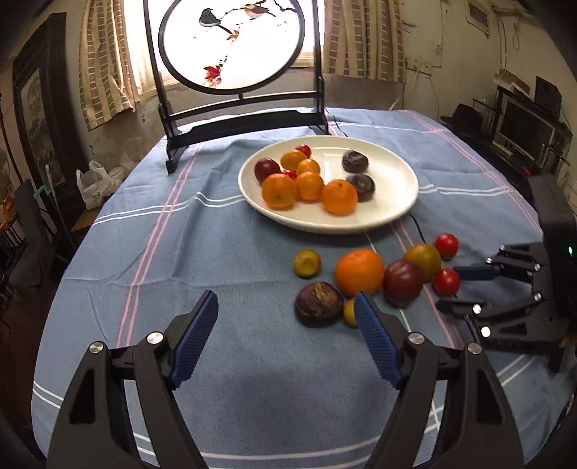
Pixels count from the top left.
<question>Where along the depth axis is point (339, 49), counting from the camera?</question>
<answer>709 millimeters</answer>
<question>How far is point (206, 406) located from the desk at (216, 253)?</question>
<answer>161 millimeters</answer>
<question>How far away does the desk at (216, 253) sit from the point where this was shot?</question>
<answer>240 millimeters</answer>
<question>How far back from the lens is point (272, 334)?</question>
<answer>175 millimeters</answer>
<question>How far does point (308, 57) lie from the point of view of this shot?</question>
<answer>846 millimeters</answer>
